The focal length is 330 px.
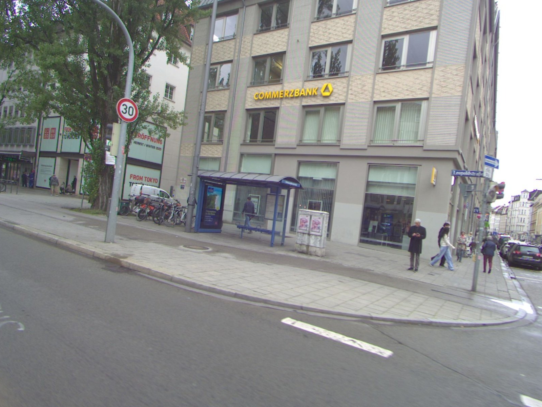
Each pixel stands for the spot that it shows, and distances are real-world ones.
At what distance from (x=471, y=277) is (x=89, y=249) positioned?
12.5 m

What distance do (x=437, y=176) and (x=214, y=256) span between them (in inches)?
452

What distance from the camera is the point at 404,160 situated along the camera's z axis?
16256 millimetres

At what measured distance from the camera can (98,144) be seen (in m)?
17.3

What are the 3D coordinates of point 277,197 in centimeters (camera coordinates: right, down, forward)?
(28, -22, 1298)

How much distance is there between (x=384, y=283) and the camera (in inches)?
337

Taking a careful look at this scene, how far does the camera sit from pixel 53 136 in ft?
121

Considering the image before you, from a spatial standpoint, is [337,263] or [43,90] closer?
[337,263]

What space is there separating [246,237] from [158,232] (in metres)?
3.86

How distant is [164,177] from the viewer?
34431 mm

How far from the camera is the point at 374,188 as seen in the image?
17.8 metres

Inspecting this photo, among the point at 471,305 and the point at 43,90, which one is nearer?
the point at 471,305

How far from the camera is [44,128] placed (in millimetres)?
37882

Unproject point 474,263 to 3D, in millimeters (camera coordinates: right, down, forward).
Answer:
(10925, 3082, 17278)

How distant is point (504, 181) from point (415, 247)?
3370 millimetres

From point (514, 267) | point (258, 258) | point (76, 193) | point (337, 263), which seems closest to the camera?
point (258, 258)

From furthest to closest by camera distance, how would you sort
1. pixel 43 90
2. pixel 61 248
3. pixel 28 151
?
pixel 28 151
pixel 43 90
pixel 61 248

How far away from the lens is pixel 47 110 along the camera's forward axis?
1635 cm

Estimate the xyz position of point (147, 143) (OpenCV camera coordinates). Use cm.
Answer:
(-1162, -545, 3249)

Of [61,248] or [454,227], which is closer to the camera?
[61,248]

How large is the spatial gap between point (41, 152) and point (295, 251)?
37.1m

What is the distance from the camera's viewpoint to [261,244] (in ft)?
43.8

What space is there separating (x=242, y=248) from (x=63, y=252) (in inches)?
209
